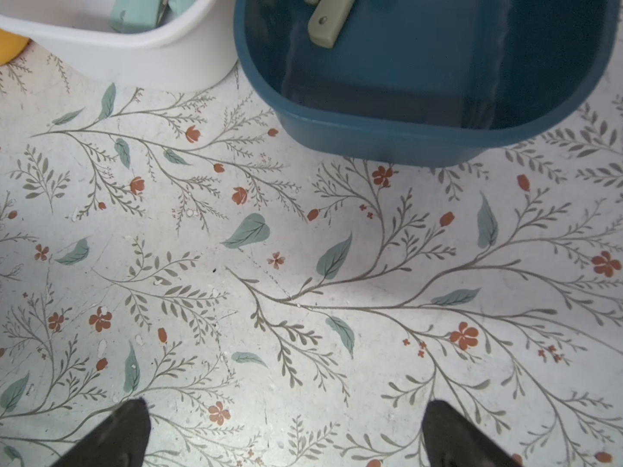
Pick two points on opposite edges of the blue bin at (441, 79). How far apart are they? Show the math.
Real size: about 14.6 cm
Opposite edges: (251, 83), (596, 83)
Size in the image = 596 - 251 = 345 px
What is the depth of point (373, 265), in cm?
19.0
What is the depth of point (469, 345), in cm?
18.0
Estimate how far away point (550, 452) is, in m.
0.17
